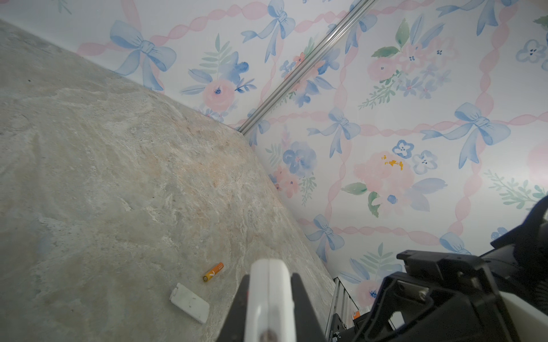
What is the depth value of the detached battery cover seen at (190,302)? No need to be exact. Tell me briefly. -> The z-distance from the camera to the detached battery cover seen at (190,302) is 25 centimetres.
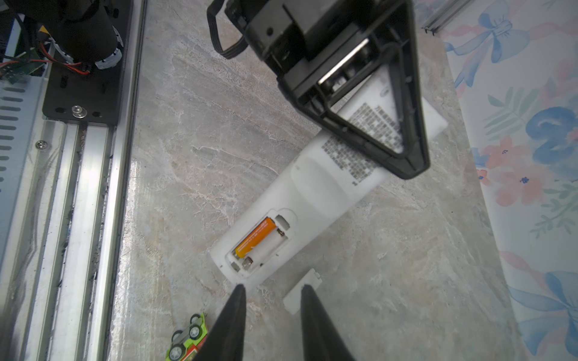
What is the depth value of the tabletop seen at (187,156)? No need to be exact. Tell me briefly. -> The z-distance from the camera to the tabletop seen at (187,156) is 28 centimetres.
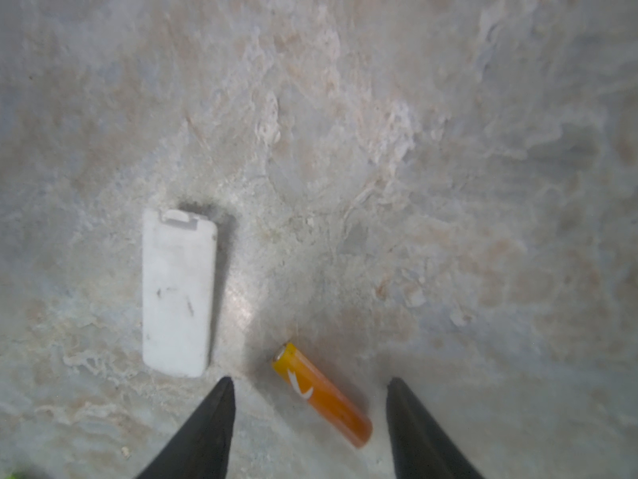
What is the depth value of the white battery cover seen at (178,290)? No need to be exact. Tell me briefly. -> The z-distance from the camera to the white battery cover seen at (178,290) is 9 centimetres.
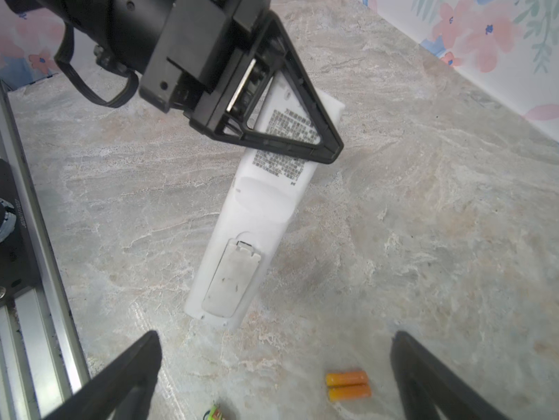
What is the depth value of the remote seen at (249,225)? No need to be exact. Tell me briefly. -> The z-distance from the camera to the remote seen at (249,225) is 16 centimetres.
